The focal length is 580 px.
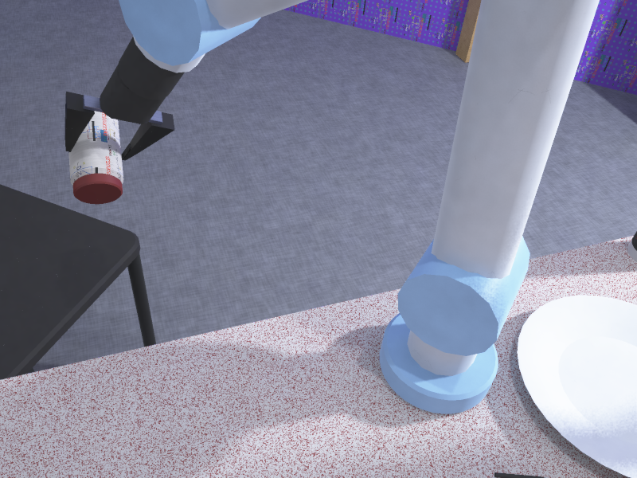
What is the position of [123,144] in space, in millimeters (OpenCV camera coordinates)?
(-725, -350, 2160)

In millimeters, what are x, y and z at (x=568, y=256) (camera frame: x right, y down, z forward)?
(356, 26, 831)

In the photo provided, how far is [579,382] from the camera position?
669mm

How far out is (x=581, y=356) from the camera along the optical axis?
0.696 metres

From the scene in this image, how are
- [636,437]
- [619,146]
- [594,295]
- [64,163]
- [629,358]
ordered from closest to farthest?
[636,437], [629,358], [594,295], [64,163], [619,146]

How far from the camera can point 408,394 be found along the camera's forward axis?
2.048 ft

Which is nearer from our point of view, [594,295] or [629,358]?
[629,358]

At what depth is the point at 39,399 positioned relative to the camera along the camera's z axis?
1.985 ft

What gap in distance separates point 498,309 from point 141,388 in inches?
14.89

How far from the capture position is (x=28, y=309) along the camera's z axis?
3.283 ft

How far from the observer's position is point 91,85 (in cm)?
245.1

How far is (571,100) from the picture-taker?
8.804 feet

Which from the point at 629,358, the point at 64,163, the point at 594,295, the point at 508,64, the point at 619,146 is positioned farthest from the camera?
the point at 619,146

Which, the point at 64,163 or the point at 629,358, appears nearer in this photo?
the point at 629,358

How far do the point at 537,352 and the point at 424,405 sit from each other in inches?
6.45

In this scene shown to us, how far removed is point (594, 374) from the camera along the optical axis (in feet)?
2.224

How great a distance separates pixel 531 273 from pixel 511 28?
1.594ft

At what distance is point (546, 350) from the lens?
69.2 cm

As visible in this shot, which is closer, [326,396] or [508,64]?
[508,64]

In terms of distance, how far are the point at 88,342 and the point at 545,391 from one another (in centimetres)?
121.5

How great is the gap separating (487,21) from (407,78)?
7.936 feet

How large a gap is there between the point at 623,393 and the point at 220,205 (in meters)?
1.484

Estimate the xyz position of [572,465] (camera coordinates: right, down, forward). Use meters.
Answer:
(0.261, 0.232, 0.597)
